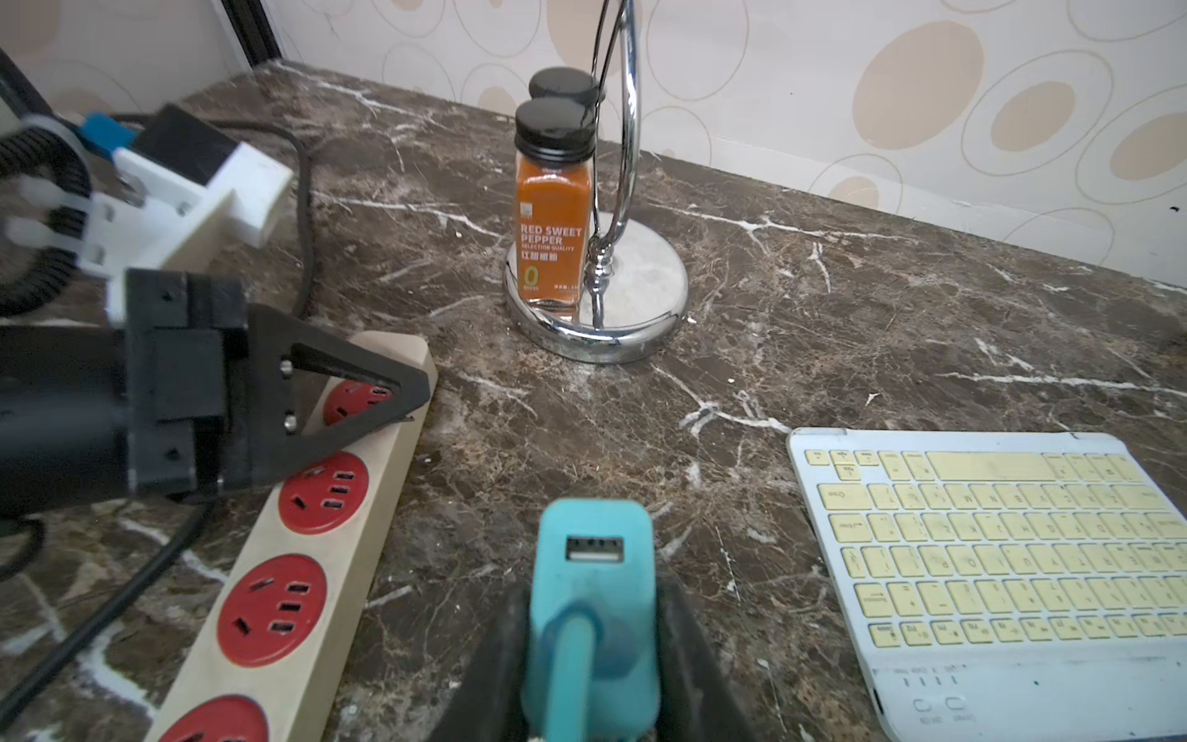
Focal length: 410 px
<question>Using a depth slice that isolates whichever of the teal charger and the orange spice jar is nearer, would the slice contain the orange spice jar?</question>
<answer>no</answer>
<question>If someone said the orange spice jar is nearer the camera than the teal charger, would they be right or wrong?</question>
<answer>wrong</answer>
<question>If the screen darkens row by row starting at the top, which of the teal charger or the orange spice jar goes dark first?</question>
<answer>the orange spice jar</answer>
